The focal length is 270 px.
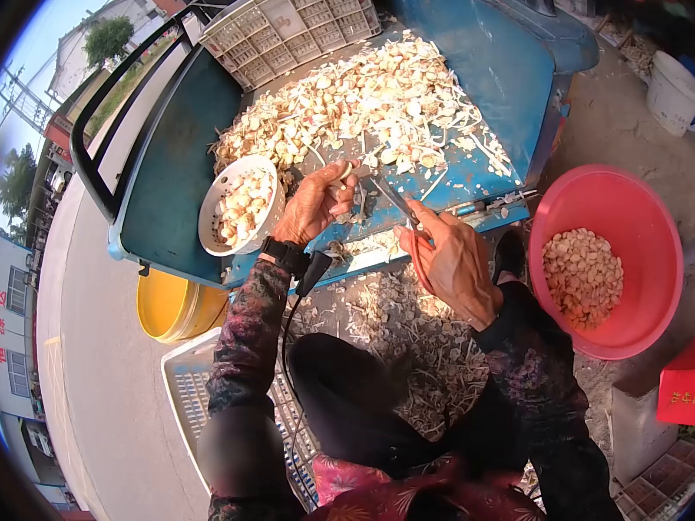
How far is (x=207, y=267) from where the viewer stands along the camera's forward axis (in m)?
0.499

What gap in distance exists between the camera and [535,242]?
371mm

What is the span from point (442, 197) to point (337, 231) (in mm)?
182

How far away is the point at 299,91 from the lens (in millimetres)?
509

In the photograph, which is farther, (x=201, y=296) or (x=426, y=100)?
(x=201, y=296)

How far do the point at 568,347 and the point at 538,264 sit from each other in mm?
162

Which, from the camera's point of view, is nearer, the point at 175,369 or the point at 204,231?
the point at 204,231

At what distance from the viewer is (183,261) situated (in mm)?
439

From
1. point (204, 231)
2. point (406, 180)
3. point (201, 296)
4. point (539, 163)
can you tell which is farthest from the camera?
point (201, 296)

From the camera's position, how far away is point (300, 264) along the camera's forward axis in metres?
0.368

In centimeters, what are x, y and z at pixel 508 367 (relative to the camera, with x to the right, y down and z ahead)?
(17.1, 11.9, 23.5)

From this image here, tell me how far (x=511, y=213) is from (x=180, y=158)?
25.93 inches

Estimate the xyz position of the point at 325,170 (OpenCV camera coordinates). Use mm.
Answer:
(-32, -125, 355)

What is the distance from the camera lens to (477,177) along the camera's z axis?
38.5 cm

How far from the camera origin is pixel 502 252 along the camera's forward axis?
2.165 ft

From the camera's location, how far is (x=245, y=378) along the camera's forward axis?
0.903 ft

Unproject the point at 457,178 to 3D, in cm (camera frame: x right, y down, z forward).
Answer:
(17.9, -13.4, 39.7)

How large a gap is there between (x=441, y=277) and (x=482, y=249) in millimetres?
59

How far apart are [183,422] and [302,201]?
71.9 centimetres

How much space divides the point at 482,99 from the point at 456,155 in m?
0.156

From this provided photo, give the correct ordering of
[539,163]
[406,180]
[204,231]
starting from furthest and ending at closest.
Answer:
[204,231] → [406,180] → [539,163]

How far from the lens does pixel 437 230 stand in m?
0.274
